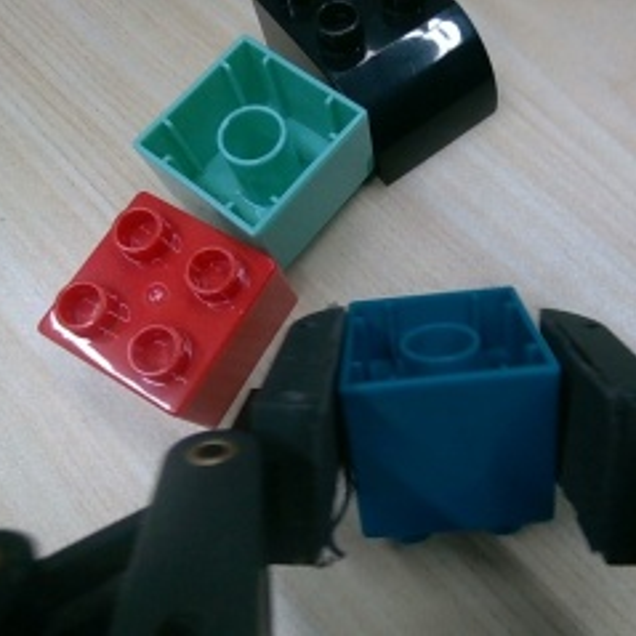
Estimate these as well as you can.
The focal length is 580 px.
the blue block at (x=448, y=397) aperture needed: 1.1 in
the blue block at (x=448, y=397)-the black block at (x=395, y=65) closer to camera: the blue block
grip width for the red block at (x=163, y=304): 1.4 in
straight-line distance the blue block at (x=448, y=397) to the green block at (x=264, y=145): 2.6 in
